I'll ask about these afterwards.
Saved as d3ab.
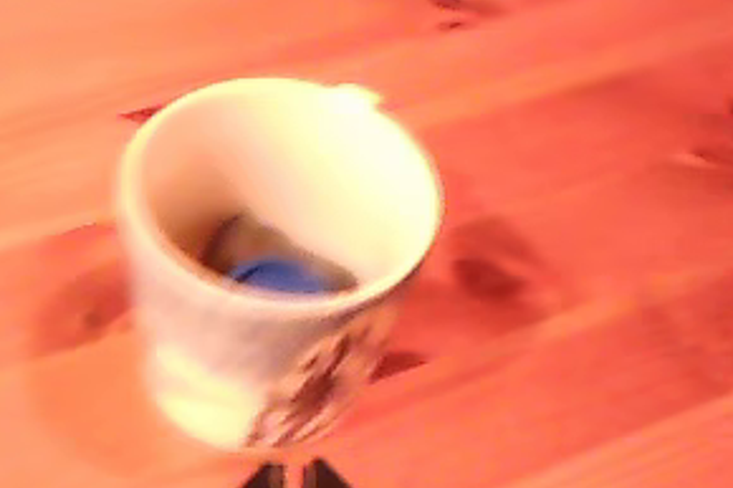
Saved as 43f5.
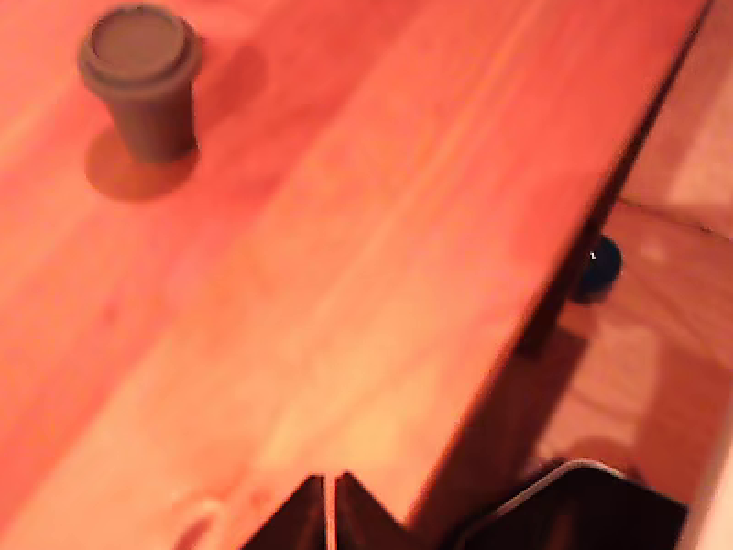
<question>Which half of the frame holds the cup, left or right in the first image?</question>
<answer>Left</answer>
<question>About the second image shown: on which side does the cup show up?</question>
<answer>Left</answer>
